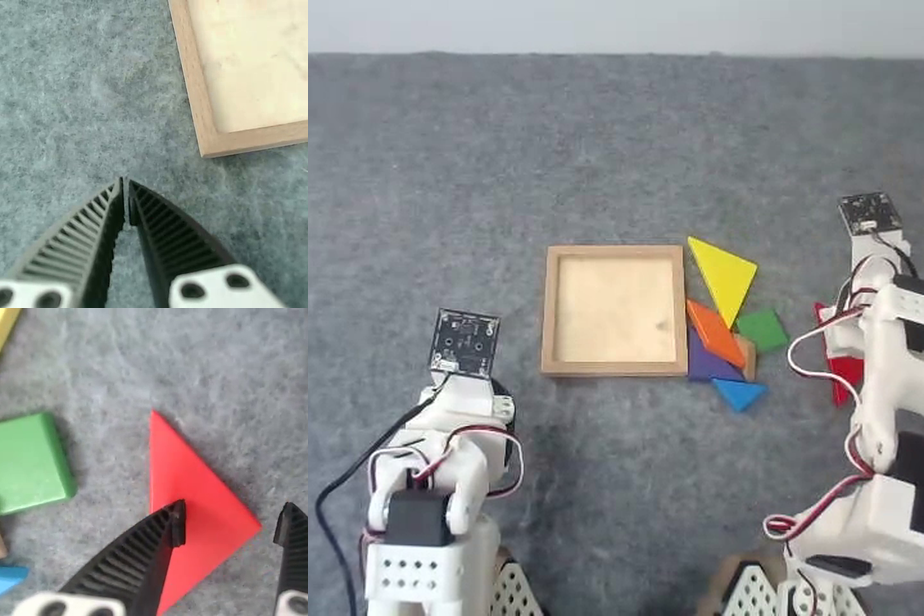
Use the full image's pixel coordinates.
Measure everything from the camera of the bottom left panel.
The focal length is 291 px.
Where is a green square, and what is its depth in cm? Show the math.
Position in the image: (28, 465)
Endpoints: (16, 418), (35, 505)
Apparent size = sqrt((35 - 16)^2 + (505 - 418)^2) = 89 px
Physical size: about 3.4 cm
Depth = focal length * physical size / apparent size = 291 * 3.4 / 89 = 11.1 cm
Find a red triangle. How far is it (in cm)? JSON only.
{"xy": [190, 495], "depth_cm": 12.3}
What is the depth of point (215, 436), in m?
0.118
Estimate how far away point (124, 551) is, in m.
0.092
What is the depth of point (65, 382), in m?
0.111
